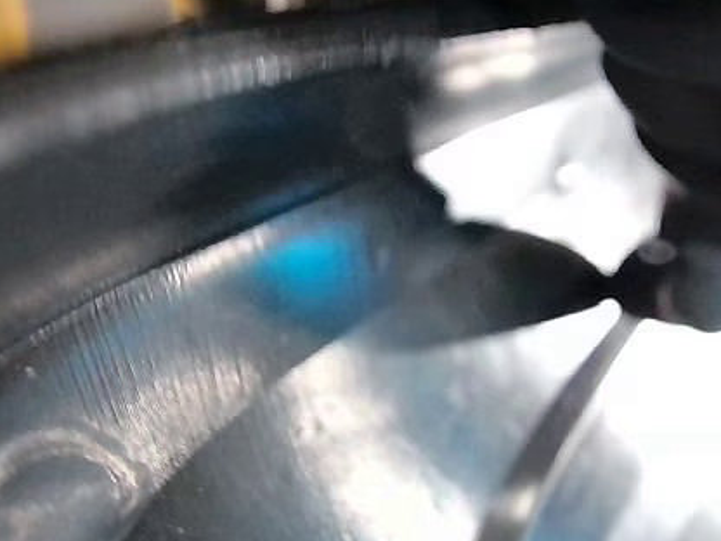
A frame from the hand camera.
Is point (4, 503) less than 3 cm out from the lens?
Answer: Nope.
Give the 3D distance separating point (4, 503) and point (361, 127). [cm]
Answer: 6.6
distance from camera to point (283, 165) in cm?
Answer: 6.8
